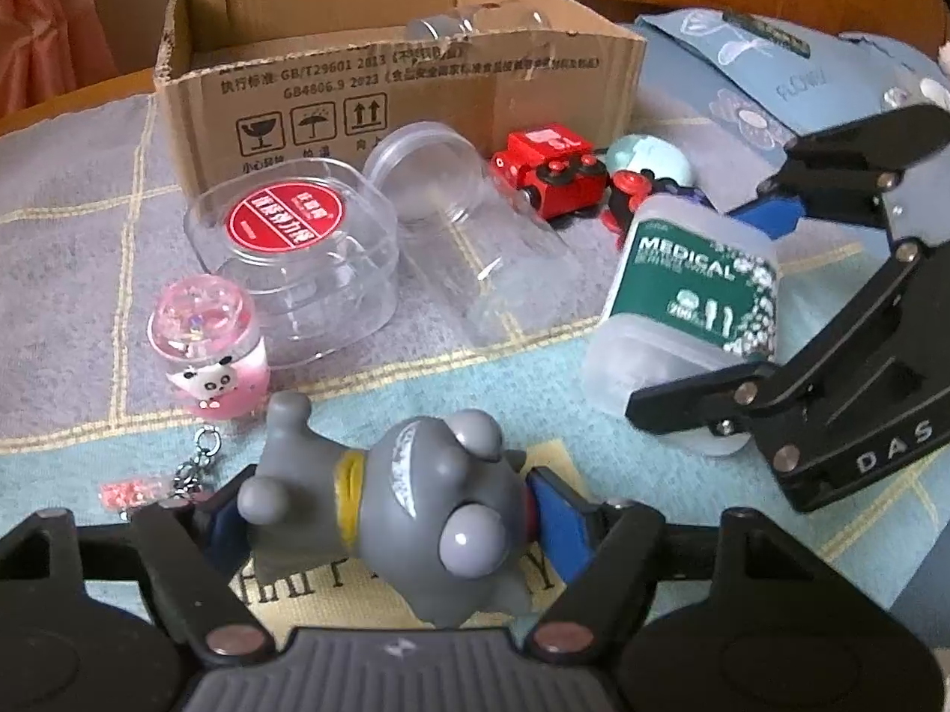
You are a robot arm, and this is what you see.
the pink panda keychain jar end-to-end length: 4.6 cm
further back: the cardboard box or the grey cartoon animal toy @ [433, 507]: the cardboard box
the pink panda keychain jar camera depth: 15.4 cm
